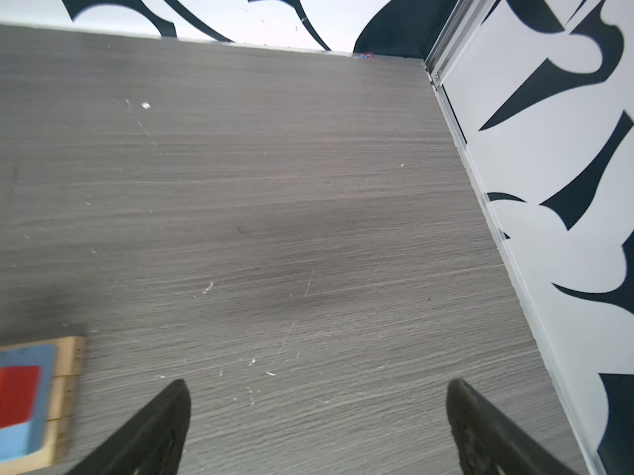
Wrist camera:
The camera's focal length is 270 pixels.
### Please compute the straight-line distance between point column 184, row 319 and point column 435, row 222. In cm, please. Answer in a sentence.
As the crow flies, point column 184, row 319 to point column 435, row 222 is 27.4 cm.

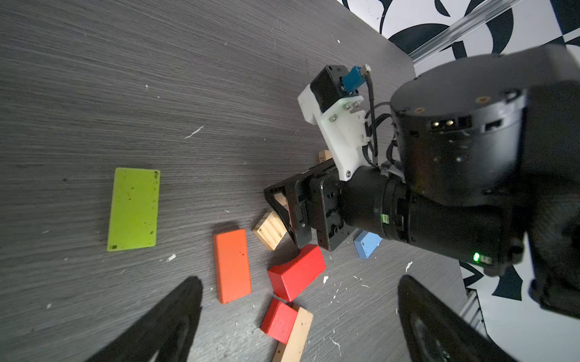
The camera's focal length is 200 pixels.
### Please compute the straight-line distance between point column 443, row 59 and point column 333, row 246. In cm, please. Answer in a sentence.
As the crow flies, point column 443, row 59 to point column 333, row 246 is 78.0 cm.

